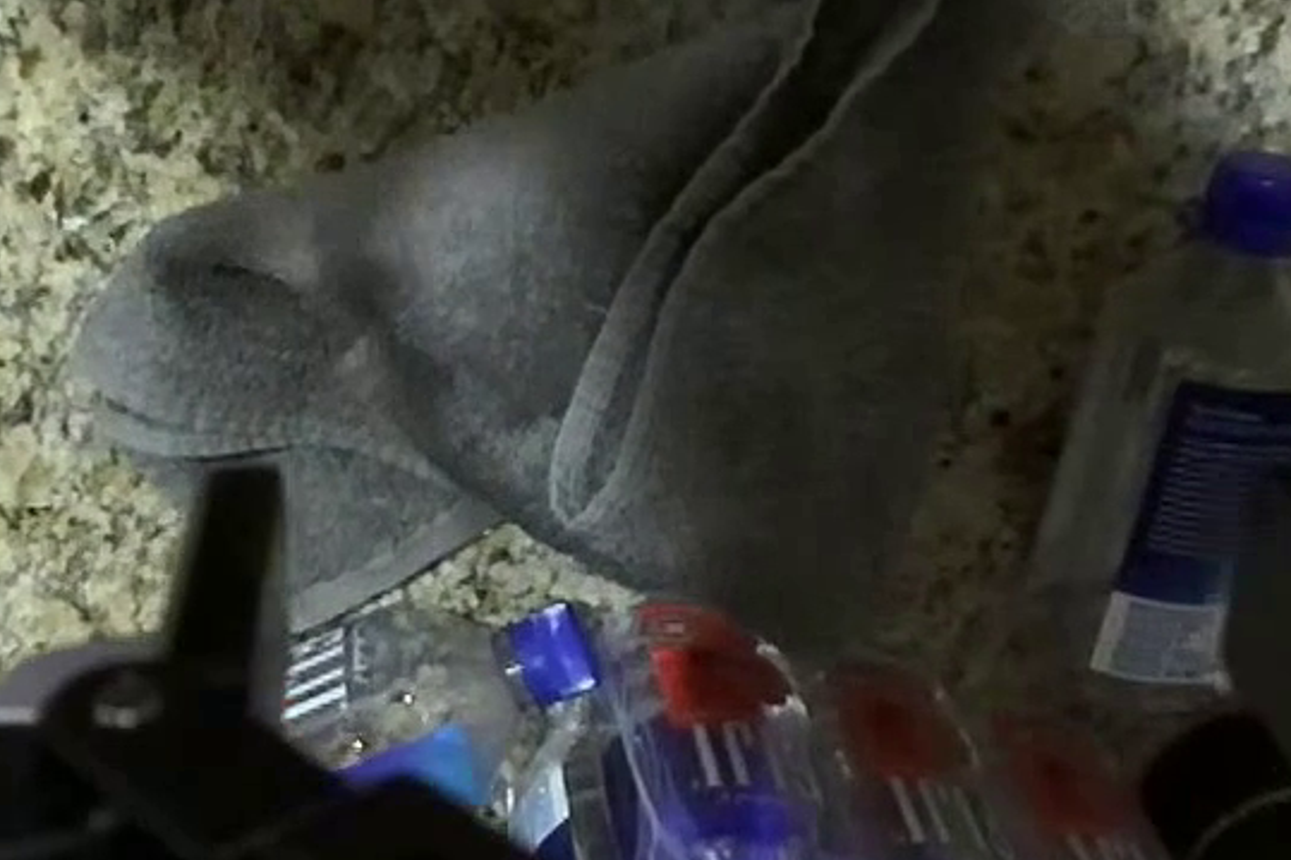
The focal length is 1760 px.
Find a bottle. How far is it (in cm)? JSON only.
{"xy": [1215, 360], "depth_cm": 51.0}
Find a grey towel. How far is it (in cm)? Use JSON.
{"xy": [578, 324], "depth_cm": 47.2}
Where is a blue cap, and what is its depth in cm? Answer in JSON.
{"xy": [1258, 204], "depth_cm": 50.3}
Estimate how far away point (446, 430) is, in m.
0.51
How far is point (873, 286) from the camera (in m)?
0.49
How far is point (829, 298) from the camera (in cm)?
48.5
